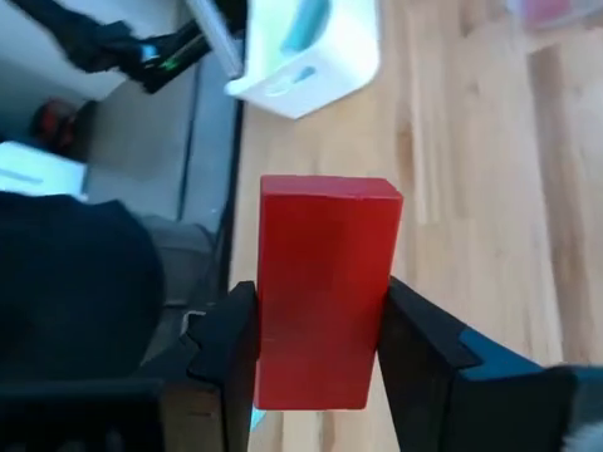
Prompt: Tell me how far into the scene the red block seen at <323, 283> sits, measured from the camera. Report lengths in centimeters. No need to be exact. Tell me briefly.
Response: I'd estimate 9 cm.

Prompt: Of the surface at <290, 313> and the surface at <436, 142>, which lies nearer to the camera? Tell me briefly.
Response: Should be the surface at <290, 313>.

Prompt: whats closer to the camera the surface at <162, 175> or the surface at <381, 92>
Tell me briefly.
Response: Going with the surface at <381, 92>.

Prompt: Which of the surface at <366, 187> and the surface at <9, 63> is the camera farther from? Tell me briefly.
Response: Probably the surface at <9, 63>.

